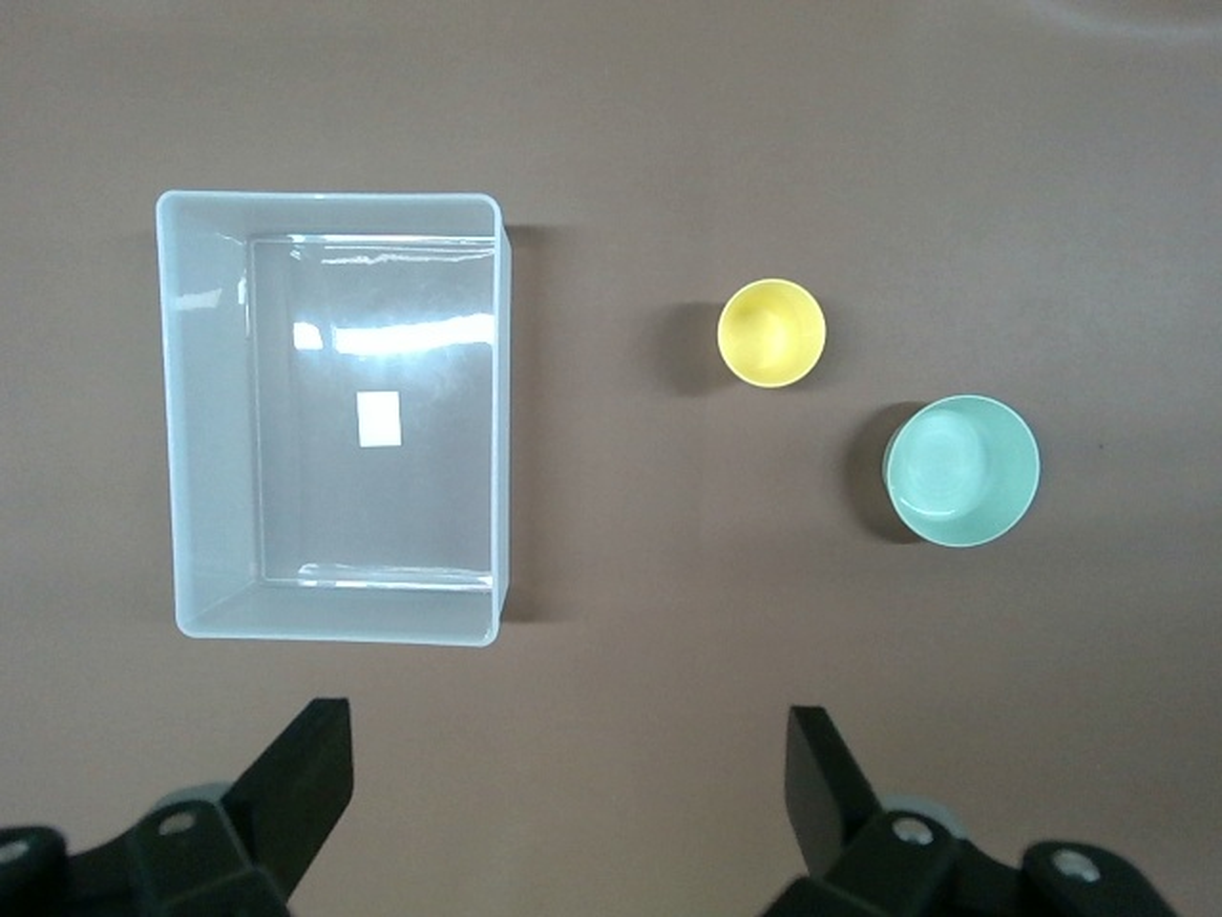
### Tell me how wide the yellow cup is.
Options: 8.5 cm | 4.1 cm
8.5 cm

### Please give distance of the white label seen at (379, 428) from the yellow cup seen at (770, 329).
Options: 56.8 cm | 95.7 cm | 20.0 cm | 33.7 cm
33.7 cm

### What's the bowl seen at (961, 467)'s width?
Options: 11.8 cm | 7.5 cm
11.8 cm

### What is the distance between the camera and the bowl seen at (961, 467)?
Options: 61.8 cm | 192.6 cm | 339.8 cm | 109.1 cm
61.8 cm

